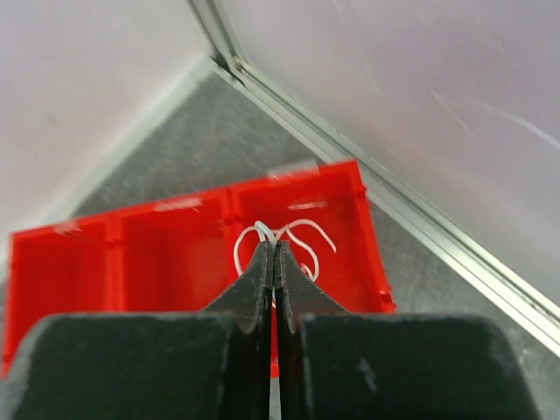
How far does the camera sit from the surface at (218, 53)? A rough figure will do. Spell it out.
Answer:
four hundred seventy-one millimetres
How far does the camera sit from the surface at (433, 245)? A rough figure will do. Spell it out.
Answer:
three hundred fifty-three millimetres
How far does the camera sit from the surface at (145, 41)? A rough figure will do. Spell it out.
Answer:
three hundred ninety-seven millimetres
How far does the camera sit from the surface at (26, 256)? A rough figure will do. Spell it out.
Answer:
three hundred fifty-five millimetres
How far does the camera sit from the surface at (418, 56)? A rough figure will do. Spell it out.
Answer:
two hundred twenty-six millimetres
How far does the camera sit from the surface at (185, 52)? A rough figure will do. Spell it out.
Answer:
four hundred forty-eight millimetres
